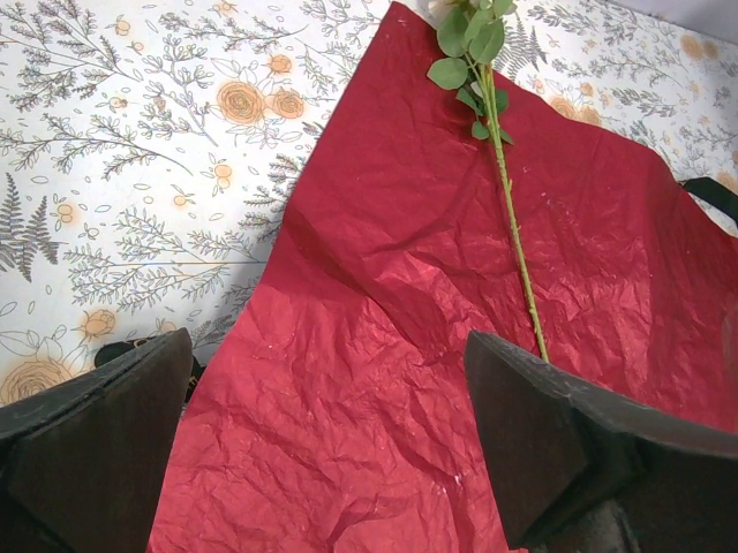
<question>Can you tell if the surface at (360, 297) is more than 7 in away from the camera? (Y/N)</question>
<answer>Y</answer>
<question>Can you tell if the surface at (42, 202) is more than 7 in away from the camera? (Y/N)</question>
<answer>Y</answer>
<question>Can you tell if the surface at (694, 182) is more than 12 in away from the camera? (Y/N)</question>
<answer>Y</answer>
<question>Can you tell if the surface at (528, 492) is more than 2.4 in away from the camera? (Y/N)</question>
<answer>Y</answer>
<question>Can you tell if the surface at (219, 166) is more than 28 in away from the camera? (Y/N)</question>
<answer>N</answer>
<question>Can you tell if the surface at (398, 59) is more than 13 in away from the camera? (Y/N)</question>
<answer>Y</answer>
